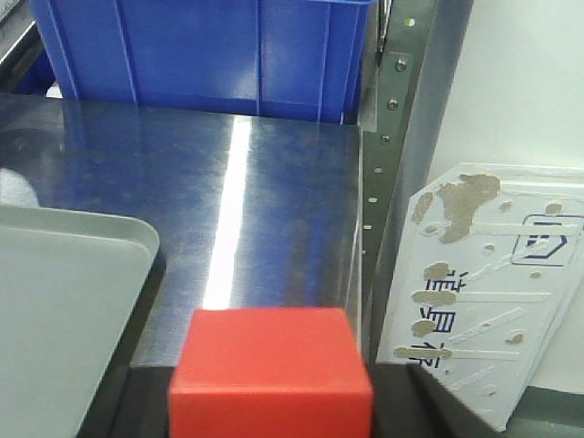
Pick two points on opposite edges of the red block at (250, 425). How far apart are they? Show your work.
Physical size ≈ 3.2 cm
Edge pixels: (171, 425), (369, 425)
Apparent size = 369 − 171 = 198 px
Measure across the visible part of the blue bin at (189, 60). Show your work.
Physical size ≈ 31.7 cm
Edge pixels: (51, 60), (359, 60)
Apparent size = 359 − 51 = 308 px
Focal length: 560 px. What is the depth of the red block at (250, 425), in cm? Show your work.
Depth = focal length × physical size ÷ apparent size = 560 × 3.2 ÷ 198 = 9.1 cm
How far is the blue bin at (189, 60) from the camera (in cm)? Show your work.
Depth = focal length × physical size ÷ apparent size = 560 × 31.7 ÷ 308 = 57.6 cm
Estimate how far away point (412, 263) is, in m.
0.907
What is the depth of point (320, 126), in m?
0.568
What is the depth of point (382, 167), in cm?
73.3
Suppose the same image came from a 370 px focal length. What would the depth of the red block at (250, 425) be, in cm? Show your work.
Depth = focal length × physical size ÷ apparent size = 370 × 3.2 ÷ 198 = 6.0 cm
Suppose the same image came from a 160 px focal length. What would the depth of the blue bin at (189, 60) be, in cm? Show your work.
Depth = focal length × physical size ÷ apparent size = 160 × 31.7 ÷ 308 = 16.5 cm
